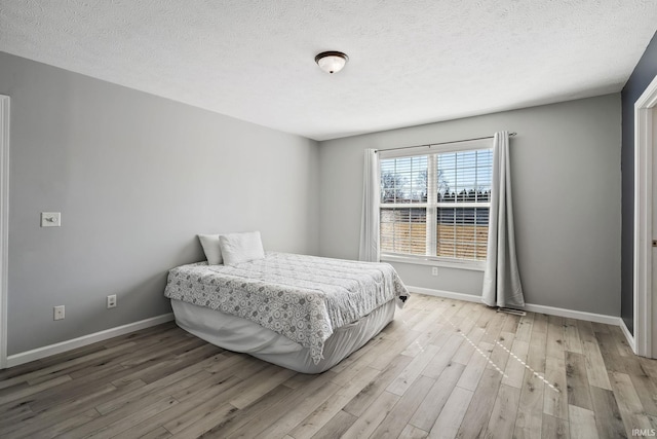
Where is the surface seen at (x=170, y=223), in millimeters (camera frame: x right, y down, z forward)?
(-1740, 45, 3578)

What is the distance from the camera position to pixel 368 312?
115 inches

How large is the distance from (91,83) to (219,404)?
2966 millimetres

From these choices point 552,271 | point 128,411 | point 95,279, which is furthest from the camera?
point 552,271

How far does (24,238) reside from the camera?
260 centimetres

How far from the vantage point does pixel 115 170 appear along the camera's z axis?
10.3 feet

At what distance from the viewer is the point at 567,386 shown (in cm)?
225

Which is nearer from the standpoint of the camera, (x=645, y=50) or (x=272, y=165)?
(x=645, y=50)

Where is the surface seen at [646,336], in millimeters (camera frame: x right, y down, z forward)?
(2582, 951, 2633)

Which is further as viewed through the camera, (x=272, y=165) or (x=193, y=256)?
(x=272, y=165)

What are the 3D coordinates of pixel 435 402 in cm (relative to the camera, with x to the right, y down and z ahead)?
(69, 117, 207)

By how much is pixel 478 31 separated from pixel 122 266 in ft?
12.0

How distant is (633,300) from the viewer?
110 inches

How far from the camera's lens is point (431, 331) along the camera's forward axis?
328 centimetres

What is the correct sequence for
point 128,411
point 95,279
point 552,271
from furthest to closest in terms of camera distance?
point 552,271 > point 95,279 > point 128,411

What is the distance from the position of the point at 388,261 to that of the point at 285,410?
330cm

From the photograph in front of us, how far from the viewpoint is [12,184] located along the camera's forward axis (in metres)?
2.53

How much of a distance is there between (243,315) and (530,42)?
3.05 meters

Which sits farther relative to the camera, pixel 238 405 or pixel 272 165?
pixel 272 165

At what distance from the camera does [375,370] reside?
2.50m

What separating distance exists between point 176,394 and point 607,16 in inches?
147

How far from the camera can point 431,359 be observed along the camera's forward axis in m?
2.68

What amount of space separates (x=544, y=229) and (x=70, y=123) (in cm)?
496
